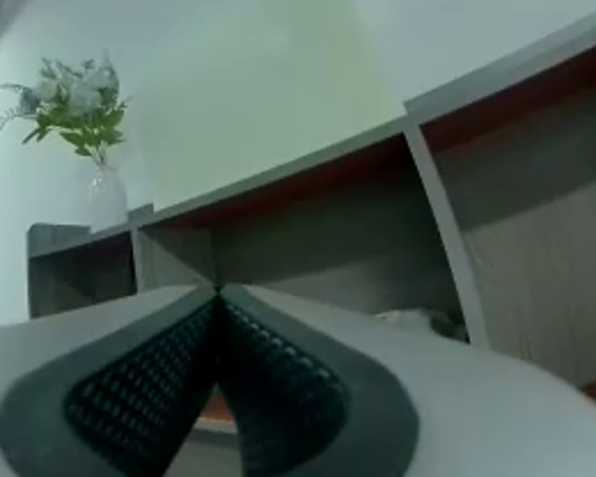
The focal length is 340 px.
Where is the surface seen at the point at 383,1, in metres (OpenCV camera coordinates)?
(0.123, -0.288, 0.372)

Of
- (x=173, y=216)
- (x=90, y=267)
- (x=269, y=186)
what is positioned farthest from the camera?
(x=90, y=267)

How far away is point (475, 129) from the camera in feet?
1.001

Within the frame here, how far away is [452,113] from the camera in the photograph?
0.238m

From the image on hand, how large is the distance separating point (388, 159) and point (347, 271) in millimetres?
144

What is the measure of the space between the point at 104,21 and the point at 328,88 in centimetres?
66.8

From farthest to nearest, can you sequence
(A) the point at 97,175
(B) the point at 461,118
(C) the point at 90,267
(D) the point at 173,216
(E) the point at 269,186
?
(C) the point at 90,267 > (A) the point at 97,175 > (D) the point at 173,216 > (E) the point at 269,186 > (B) the point at 461,118

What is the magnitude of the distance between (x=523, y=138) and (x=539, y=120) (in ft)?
0.081

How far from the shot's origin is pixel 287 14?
0.432 metres

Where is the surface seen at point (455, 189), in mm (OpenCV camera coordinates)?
(161, -43, 354)

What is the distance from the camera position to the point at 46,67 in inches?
16.11

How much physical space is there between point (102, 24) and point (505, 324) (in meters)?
0.975

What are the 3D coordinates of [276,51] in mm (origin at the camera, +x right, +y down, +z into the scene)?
(-24, -262, 444)

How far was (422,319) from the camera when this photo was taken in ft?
1.134

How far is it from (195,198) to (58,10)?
1.070m

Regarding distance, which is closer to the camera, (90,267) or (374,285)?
(374,285)

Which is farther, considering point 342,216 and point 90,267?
point 90,267

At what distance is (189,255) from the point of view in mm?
442

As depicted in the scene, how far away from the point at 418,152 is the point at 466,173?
0.441 ft

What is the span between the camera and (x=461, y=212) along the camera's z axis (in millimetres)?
353

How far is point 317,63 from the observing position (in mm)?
418

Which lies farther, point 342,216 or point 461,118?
point 342,216

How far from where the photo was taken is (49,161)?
0.750 metres
